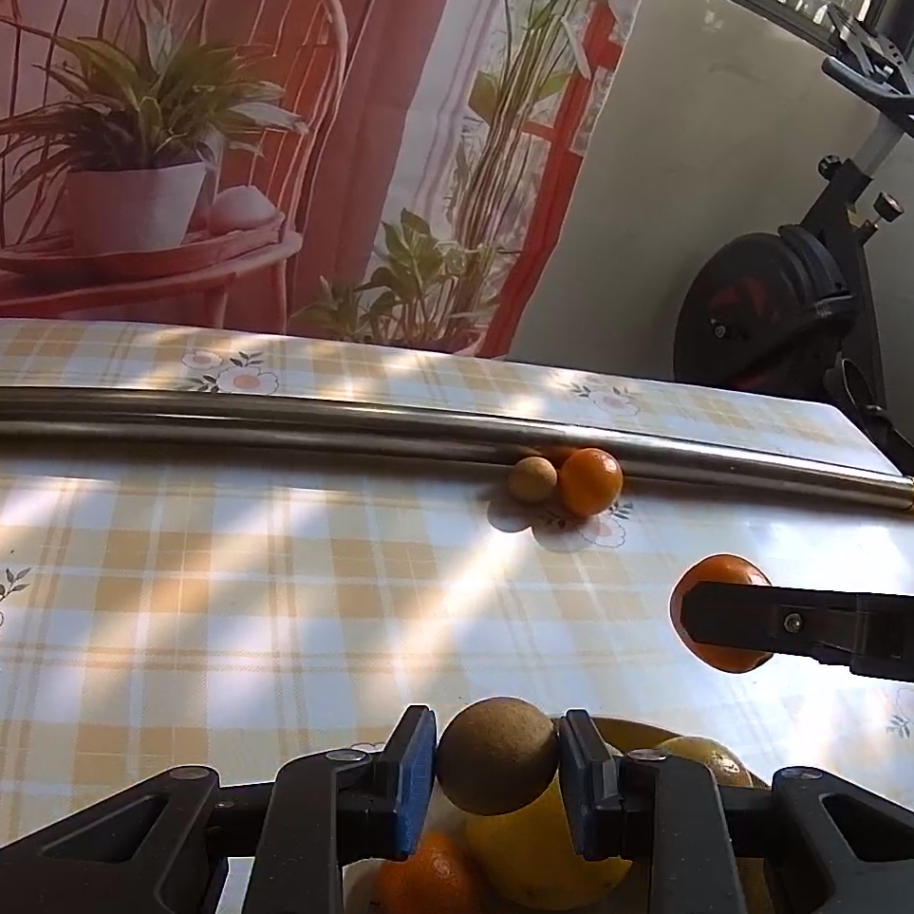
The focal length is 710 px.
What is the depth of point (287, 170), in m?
0.615
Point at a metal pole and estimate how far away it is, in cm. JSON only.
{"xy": [222, 418], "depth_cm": 32.9}
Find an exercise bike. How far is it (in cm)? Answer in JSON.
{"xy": [838, 313], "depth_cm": 105.9}
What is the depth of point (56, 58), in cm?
35.8
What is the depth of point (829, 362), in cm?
109.1
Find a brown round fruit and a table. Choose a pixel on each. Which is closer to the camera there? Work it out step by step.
Brown round fruit: at (497, 755), depth ≈ 13.0 cm
Table: at (127, 580), depth ≈ 26.6 cm
Depths: 13.0 < 26.6
Answer: brown round fruit
